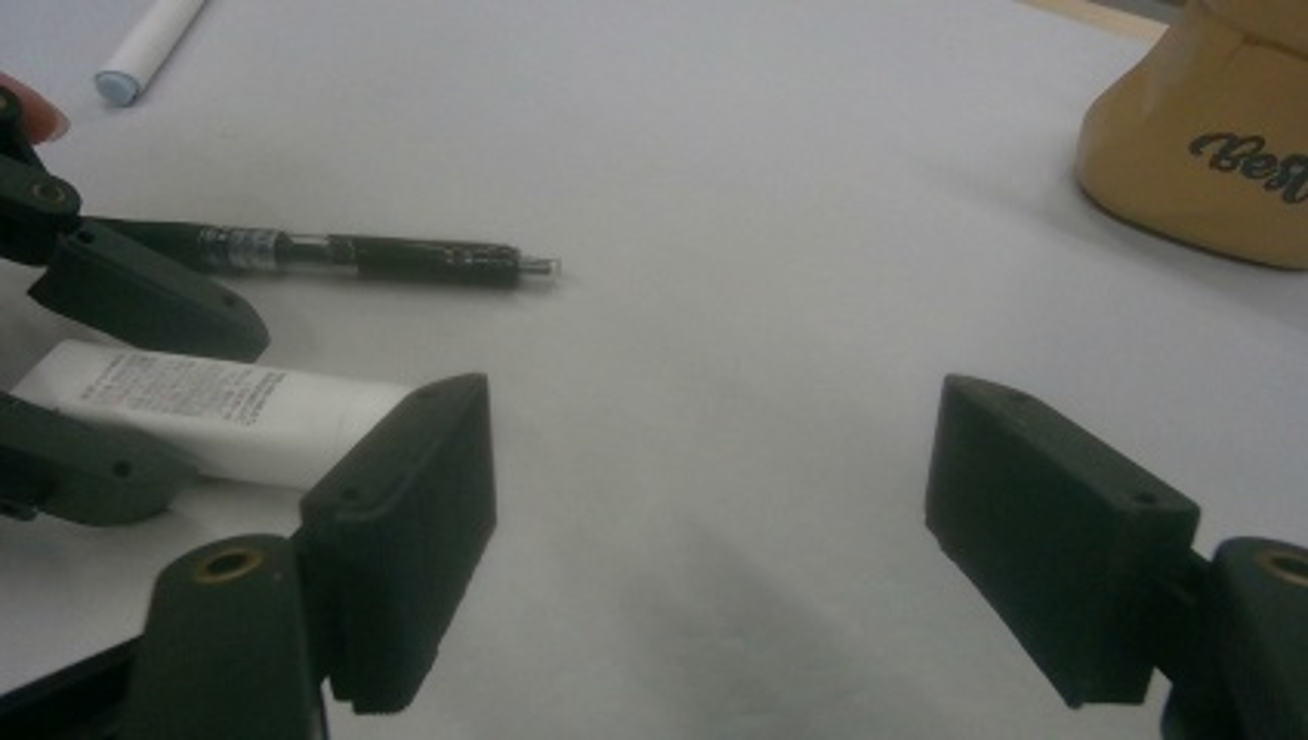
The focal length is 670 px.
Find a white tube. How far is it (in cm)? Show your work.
Pixel: (266, 423)
Opposite edges: (200, 469), (215, 362)
Span in the image = sqrt((215 - 200)**2 + (469 - 362)**2) = 108 px
Real span ~ 2.2 cm
Distance from the camera = focal length * real span / span in the image = 670 * 2.2 / 108 = 13.6 cm
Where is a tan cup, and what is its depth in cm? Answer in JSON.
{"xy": [1192, 152], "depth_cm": 19.1}
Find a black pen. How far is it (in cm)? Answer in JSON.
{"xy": [211, 248], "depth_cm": 18.0}
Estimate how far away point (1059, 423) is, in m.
0.082
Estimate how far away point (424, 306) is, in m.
0.182
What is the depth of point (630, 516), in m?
0.145
